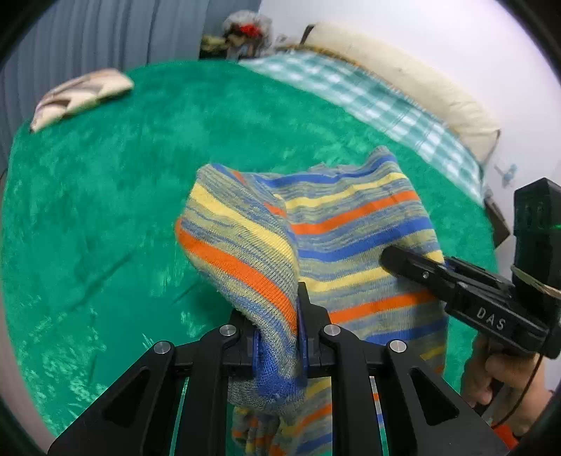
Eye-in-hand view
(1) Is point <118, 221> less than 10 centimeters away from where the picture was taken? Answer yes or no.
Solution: no
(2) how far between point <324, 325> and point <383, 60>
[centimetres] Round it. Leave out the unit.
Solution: 165
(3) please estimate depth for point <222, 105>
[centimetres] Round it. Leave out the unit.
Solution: 48
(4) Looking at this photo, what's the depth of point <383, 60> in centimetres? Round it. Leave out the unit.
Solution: 97
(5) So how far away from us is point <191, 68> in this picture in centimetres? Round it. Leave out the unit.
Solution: 76
